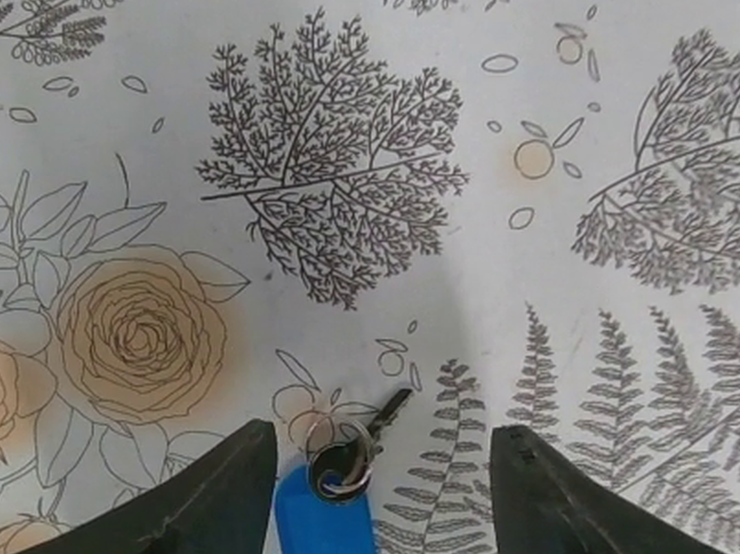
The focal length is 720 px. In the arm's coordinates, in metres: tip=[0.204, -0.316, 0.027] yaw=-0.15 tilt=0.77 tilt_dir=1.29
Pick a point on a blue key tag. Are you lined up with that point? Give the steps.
Blue key tag: pixel (325, 536)
Going straight down, the gripper lands at: (370, 424)
Offset right in the picture ≈ -0.011 m
Offset up in the picture ≈ -0.026 m
Picture right, in the arm's axes = (cos(yaw), sin(yaw)) = (cos(-0.15), sin(-0.15)) = (0.989, -0.149)
Picture up, in the arm's axes = (-sin(yaw), cos(yaw)) = (0.149, 0.989)
Move = offset right * picture right + offset up * picture up = -0.011 * (0.989, -0.149) + (-0.026) * (0.149, 0.989) = (-0.015, -0.024) m
Goal = tip + move = (0.204, -0.316) + (-0.015, -0.024) = (0.189, -0.340) m
Length of the move = sqrt((-0.015)^2 + (-0.024)^2) = 0.028 m
Lined up (within 0.02 m)? 0.028 >= 0.02, so no
